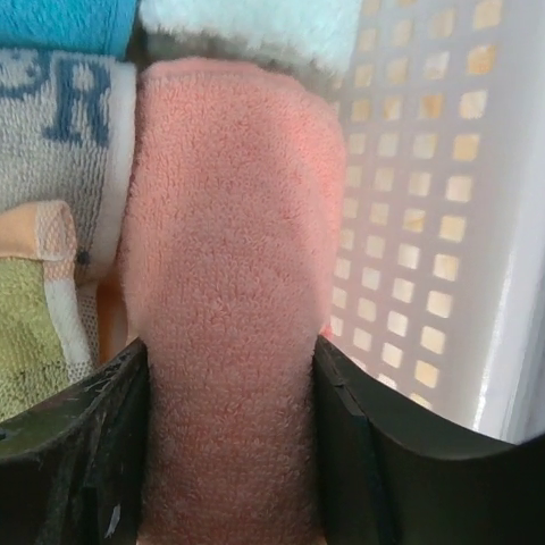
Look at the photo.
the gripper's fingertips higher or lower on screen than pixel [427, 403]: higher
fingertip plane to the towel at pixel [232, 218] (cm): 1
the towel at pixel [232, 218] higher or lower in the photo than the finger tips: higher
